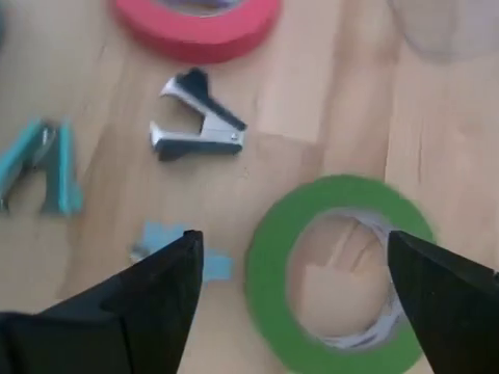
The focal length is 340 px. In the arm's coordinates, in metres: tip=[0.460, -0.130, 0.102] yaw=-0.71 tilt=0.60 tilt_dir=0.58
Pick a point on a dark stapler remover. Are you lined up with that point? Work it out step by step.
Dark stapler remover: at (210, 102)
Going straight down, the gripper lands at: (261, 256)
Error right in the picture ≈ -0.031 m
Error up in the picture ≈ 0.088 m
Picture right, in the arm's axes = (cos(yaw), sin(yaw)) = (cos(-0.71), sin(-0.71)) = (0.758, -0.652)
Picture up, in the arm's axes = (-sin(yaw), cos(yaw)) = (0.652, 0.758)
Move = error right × picture right + error up × picture up = -0.031 × (0.758, -0.652) + 0.088 × (0.652, 0.758) = (0.034, 0.087) m
Goal = tip + move = (0.460, -0.130) + (0.034, 0.087) = (0.494, -0.043) m
Length of the move = √(0.034² + 0.087²) = 0.093 m
Lined up (within 0.02 m)? 0.093 ≥ 0.02, so no
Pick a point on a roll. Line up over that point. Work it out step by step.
Roll: at (334, 272)
Going straight down, the gripper lands at: (261, 256)
Error right in the picture ≈ 0.052 m
Error up in the picture ≈ -0.010 m
Picture right, in the arm's axes = (cos(yaw), sin(yaw)) = (cos(-0.71), sin(-0.71)) = (0.758, -0.652)
Picture up, in the arm's axes = (-sin(yaw), cos(yaw)) = (0.652, 0.758)
Move = error right × picture right + error up × picture up = 0.052 × (0.758, -0.652) + (-0.010) × (0.652, 0.758) = (0.033, -0.041) m
Goal = tip + move = (0.460, -0.130) + (0.033, -0.041) = (0.493, -0.171) m
Length of the move = √(0.033² + (-0.041)²) = 0.053 m
Lined up to begin with (within 0.02 m)? 0.053 ≥ 0.02, so no
